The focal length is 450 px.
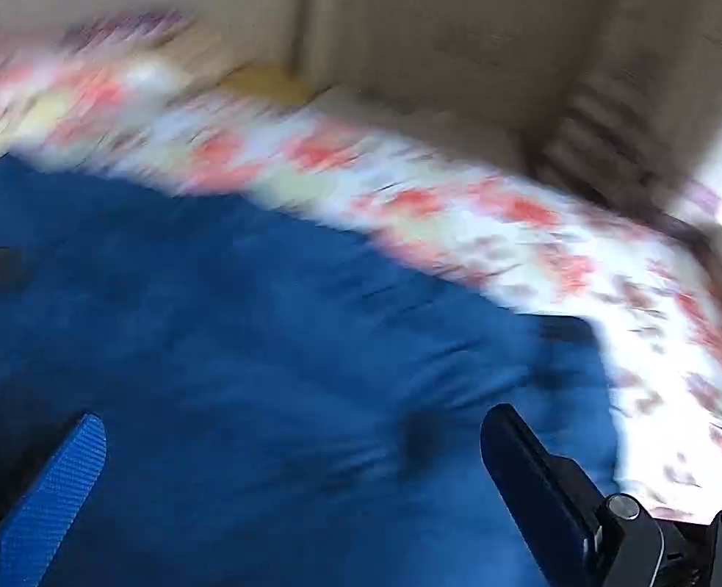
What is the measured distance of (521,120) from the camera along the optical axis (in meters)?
1.172

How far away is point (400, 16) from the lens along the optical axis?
41.87 inches

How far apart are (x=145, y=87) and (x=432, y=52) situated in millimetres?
849

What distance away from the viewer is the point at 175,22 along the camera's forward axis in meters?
0.987

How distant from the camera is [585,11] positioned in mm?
931

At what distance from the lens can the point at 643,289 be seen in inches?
16.57

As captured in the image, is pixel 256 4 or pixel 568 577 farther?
pixel 256 4

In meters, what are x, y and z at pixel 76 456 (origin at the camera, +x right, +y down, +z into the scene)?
(-0.064, 0.039, 0.085)

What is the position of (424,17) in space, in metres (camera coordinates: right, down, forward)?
(0.193, -0.733, 1.055)

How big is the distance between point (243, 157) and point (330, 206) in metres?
0.113

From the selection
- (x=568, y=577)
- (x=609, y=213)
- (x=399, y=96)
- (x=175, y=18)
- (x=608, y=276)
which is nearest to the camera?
(x=568, y=577)

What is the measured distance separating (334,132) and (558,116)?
3.009ft

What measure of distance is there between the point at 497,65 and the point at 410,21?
0.865ft

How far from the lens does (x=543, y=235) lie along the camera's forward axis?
444mm

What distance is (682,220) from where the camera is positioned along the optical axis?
509mm

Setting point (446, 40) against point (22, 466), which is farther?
point (446, 40)

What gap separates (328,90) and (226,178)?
878 millimetres

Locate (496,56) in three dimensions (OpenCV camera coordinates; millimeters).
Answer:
(389, -634, 1082)

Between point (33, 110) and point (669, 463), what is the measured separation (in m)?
0.716

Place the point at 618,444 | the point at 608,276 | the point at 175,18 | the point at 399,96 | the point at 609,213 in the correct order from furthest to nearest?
the point at 399,96
the point at 175,18
the point at 609,213
the point at 608,276
the point at 618,444

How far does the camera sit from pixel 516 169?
100.2cm

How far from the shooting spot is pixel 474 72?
1.123m

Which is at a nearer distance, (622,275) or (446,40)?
(622,275)
